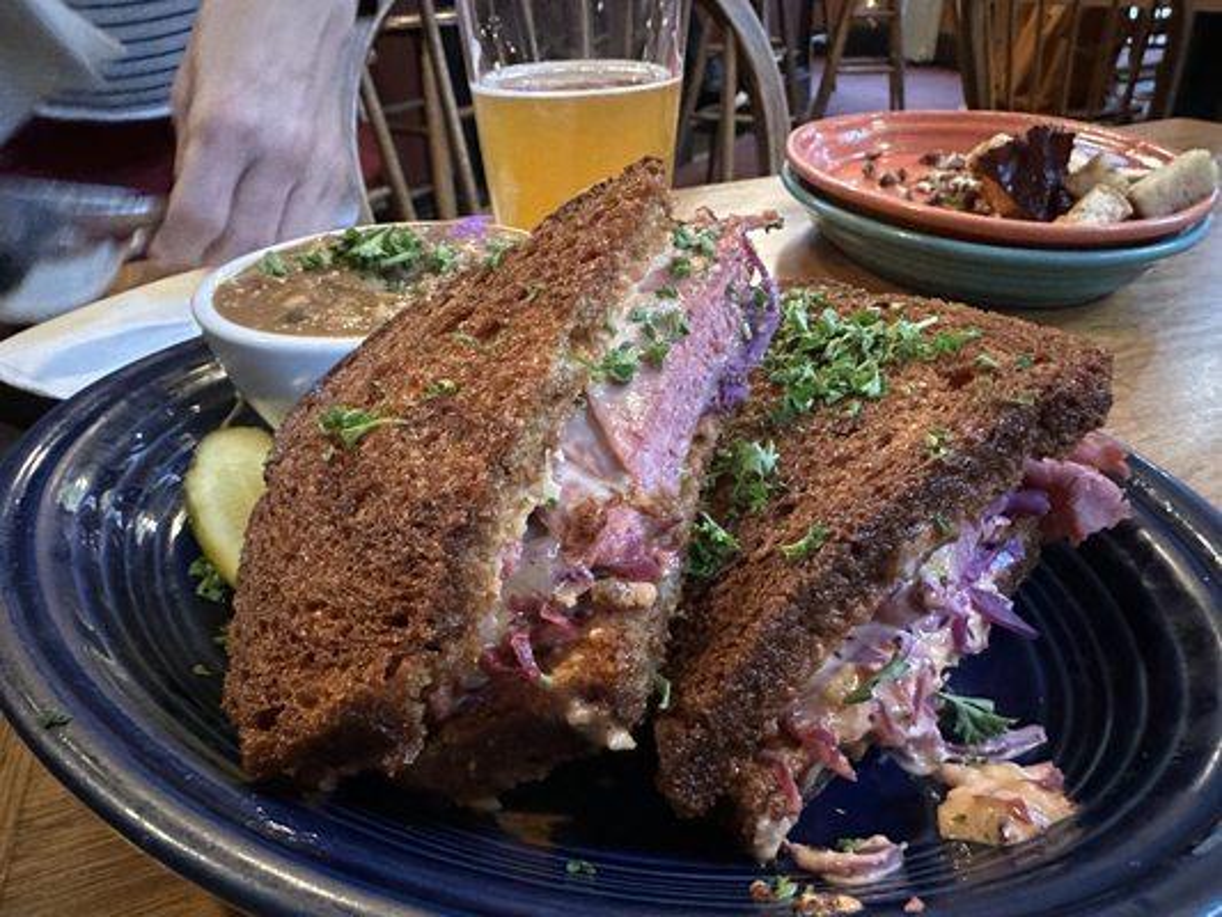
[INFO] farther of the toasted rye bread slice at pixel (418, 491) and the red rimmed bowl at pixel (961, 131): the red rimmed bowl
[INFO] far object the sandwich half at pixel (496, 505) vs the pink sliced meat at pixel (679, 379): the pink sliced meat
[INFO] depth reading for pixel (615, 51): 615 mm
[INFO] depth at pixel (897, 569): 338 mm
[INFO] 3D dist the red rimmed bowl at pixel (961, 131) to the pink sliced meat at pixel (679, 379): 351 mm
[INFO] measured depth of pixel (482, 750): 324 mm
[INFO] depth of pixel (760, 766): 323 mm
